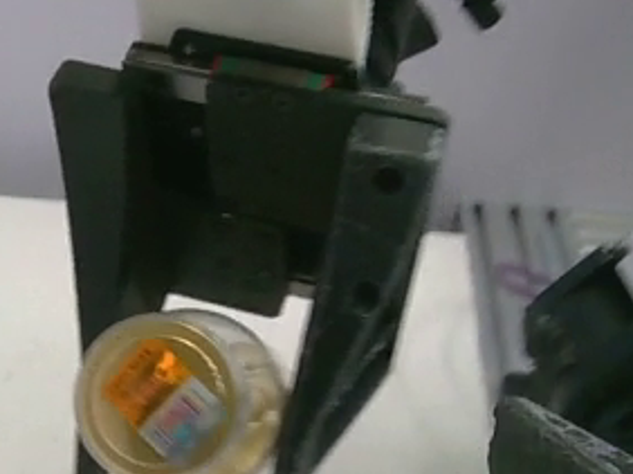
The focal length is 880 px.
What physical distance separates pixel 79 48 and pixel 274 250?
0.477 metres

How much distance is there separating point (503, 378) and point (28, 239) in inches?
14.22

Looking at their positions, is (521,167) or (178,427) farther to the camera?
(521,167)

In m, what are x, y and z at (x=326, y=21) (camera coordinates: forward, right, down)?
(0.218, 0.002, -0.051)

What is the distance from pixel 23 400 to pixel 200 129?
33.7cm

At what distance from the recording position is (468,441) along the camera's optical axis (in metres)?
0.526

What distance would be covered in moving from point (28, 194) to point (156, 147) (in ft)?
1.782

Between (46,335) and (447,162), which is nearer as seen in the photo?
(46,335)

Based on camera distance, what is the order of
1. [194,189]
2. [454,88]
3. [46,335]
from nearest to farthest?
[194,189] < [46,335] < [454,88]

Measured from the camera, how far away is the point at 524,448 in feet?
0.433

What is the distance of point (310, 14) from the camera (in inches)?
8.60

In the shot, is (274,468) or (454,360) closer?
(274,468)

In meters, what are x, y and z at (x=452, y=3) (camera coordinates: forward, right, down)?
(0.661, 0.096, -0.166)

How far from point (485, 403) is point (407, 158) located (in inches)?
14.77

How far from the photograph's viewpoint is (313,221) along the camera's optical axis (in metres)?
0.250

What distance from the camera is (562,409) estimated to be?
1.329ft

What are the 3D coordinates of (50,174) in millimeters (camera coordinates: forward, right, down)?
(745, -229, -54)

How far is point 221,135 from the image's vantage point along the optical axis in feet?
0.768

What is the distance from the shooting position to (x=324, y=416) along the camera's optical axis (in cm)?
24.0

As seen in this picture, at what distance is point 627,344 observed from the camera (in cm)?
39.1

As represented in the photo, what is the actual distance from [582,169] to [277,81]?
55.6cm

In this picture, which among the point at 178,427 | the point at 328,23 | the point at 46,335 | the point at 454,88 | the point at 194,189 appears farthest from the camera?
the point at 454,88

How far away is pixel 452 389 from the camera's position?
0.562m
